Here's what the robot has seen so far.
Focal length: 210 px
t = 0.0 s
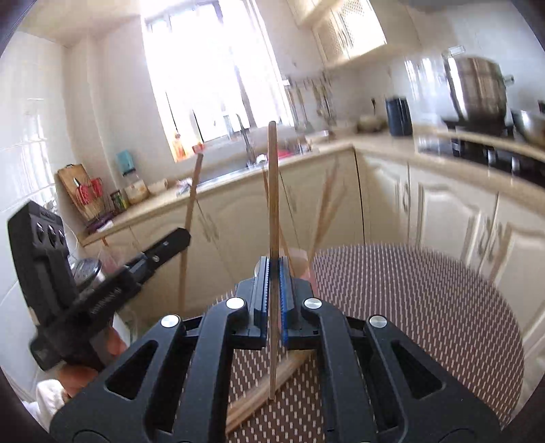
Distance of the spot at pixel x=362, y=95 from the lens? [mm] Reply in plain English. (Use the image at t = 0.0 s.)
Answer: Somewhere near 1528 millimetres.
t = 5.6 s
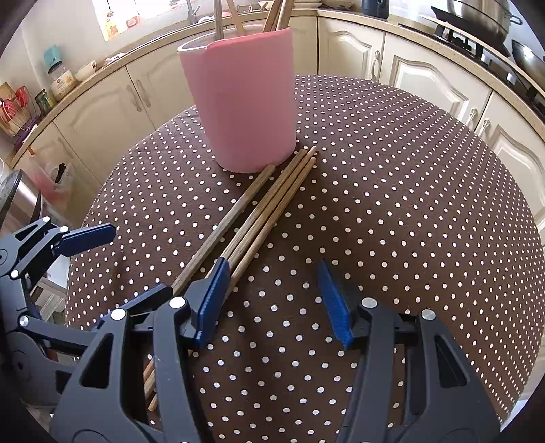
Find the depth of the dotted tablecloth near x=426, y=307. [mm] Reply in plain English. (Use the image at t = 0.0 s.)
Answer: Close to 244 millimetres.
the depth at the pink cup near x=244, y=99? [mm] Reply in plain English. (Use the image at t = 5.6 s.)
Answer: I'd estimate 118 millimetres.
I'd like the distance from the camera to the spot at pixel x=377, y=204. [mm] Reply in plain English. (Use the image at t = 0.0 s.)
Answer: Close to 1025 millimetres.
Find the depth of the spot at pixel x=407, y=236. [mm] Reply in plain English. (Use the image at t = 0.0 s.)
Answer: Estimated at 838 millimetres.
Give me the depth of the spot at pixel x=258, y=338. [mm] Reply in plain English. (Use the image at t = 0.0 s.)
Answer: I'd say 64 millimetres.
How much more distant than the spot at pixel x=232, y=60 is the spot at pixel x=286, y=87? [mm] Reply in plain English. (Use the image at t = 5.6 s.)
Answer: Just about 28 millimetres.
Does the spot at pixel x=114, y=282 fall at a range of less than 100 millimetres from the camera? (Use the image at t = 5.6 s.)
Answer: no
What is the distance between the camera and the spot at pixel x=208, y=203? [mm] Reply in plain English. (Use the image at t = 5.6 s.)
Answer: I'd estimate 167 millimetres.
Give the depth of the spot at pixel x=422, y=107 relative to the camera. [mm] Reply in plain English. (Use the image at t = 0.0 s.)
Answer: The spot at pixel x=422, y=107 sits about 1003 millimetres away.
